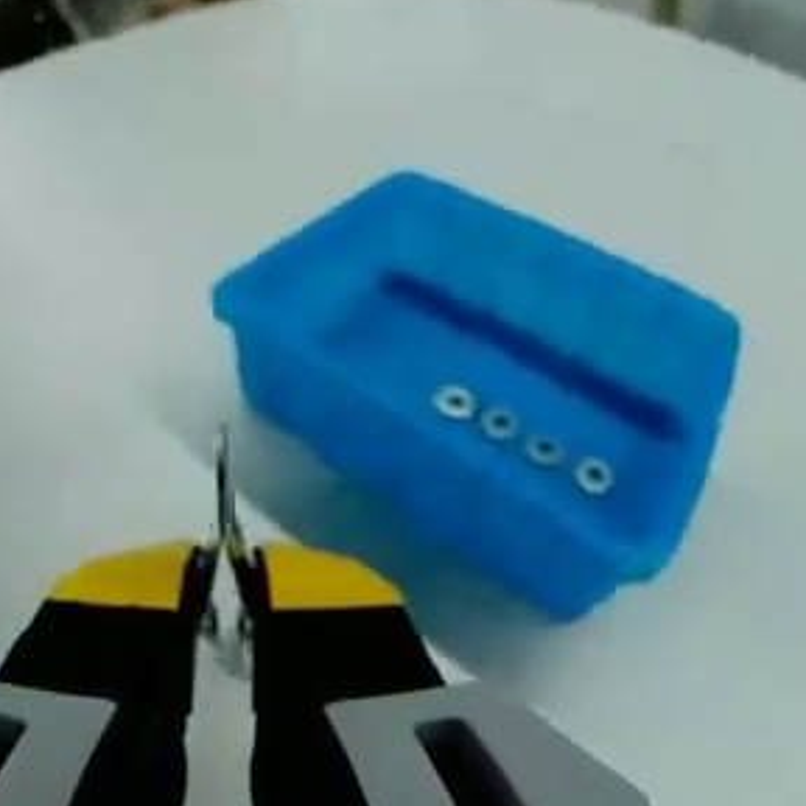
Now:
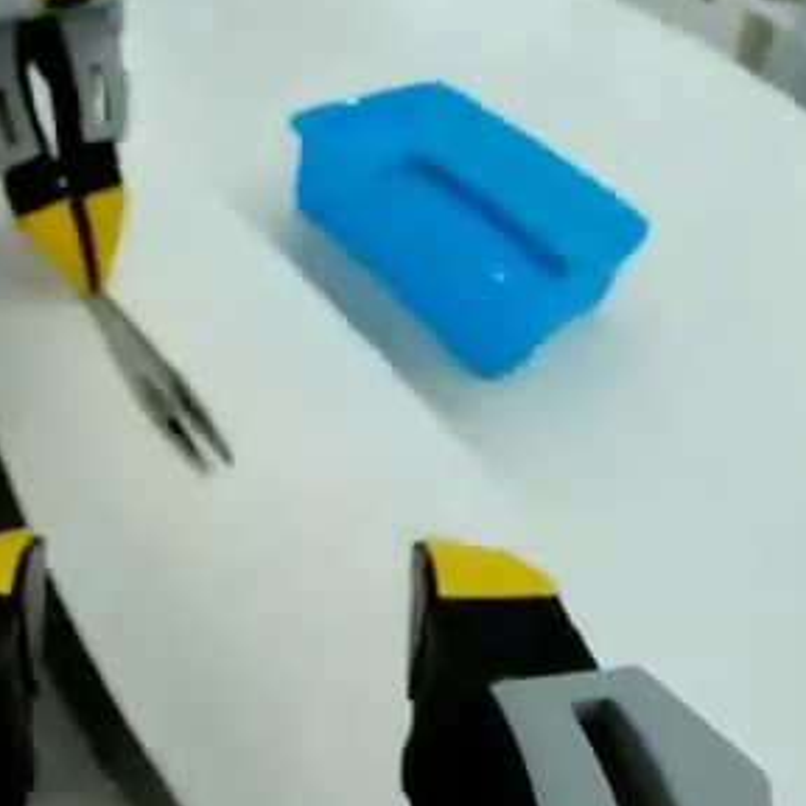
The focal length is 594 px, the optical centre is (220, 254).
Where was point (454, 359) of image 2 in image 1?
[517, 604]
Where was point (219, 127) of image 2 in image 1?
[121, 288]
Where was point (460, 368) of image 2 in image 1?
[528, 613]
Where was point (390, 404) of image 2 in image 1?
hidden
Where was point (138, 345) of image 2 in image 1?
hidden
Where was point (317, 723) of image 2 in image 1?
out of view
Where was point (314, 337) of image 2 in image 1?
hidden
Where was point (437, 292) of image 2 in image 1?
[483, 524]
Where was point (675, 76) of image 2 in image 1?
[631, 66]
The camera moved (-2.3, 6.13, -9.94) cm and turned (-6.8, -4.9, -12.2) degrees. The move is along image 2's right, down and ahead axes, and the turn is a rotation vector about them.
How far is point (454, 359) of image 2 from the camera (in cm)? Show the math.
In image 1: (517, 604)
Lens distortion: too large to triangulate
Estimated depth ≈ 25.4 cm
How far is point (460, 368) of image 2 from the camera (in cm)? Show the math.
In image 1: (528, 613)
Lens distortion: too large to triangulate
Estimated depth ≈ 25.0 cm
